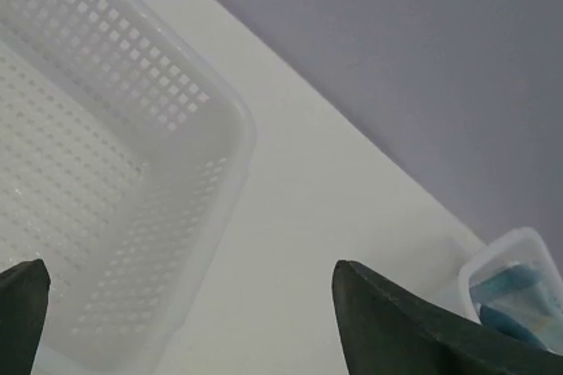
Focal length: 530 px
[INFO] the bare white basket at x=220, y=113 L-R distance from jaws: Right 0.6 in
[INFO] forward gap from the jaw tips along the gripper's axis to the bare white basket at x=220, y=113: 9.9 in
